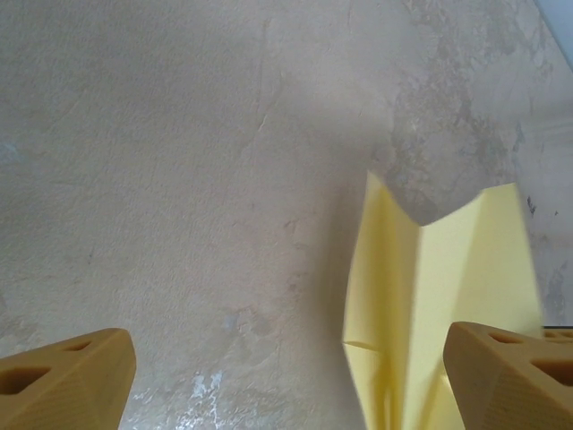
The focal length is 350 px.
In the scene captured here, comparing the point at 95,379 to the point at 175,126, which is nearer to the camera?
the point at 95,379

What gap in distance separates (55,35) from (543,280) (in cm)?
57.4

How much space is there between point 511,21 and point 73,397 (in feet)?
1.742

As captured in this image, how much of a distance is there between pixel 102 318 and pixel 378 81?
228 mm

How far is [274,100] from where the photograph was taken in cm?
19.5

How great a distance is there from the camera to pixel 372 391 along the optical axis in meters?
0.185

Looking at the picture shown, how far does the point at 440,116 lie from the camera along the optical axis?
0.306 meters

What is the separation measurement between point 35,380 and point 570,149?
2.349 ft

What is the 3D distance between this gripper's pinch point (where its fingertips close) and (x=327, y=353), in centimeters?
13.7

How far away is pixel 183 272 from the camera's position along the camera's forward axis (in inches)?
6.36

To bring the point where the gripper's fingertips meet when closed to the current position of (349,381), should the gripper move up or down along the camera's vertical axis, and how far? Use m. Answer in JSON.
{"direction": "down", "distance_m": 0.077}

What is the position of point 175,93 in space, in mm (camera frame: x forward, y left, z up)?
(160, 50, 55)

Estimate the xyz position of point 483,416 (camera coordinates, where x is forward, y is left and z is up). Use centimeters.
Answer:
(7.8, -4.5, -4.6)

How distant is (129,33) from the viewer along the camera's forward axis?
0.148 meters

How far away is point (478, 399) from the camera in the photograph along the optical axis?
3.13 inches

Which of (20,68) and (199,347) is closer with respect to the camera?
(20,68)

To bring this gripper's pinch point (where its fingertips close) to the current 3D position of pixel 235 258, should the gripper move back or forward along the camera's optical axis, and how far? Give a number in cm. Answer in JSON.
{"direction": "forward", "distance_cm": 8.5}

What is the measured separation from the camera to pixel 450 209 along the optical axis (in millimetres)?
315

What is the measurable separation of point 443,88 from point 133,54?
266 mm

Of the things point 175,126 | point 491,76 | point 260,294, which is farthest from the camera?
point 491,76

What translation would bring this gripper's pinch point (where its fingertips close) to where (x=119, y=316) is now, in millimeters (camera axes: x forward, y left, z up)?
(51, 69, -9)

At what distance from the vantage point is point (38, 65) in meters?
0.129

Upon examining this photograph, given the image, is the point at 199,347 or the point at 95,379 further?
the point at 199,347

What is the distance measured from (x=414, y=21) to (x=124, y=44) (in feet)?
0.777

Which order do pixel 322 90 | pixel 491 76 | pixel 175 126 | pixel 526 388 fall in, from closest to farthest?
pixel 526 388, pixel 175 126, pixel 322 90, pixel 491 76

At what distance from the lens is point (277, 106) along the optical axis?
7.75 inches

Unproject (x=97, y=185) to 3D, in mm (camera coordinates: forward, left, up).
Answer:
(140, 75, 11)
